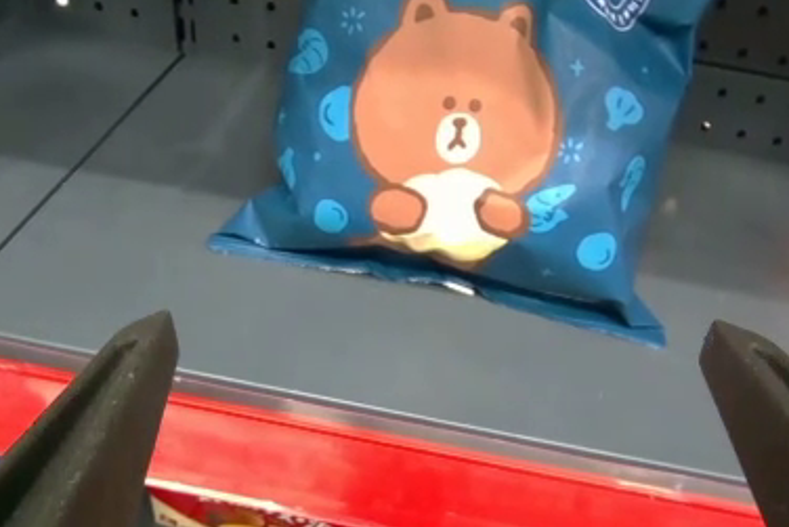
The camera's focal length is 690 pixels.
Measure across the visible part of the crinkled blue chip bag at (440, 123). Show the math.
Physical span ≈ 16.9 cm
Edges: (281, 98), (663, 159)
Apparent span = √((663 − 281)² + (159 − 98)²) = 387 px
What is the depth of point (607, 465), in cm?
26.2
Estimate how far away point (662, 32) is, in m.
0.29
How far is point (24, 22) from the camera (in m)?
0.47
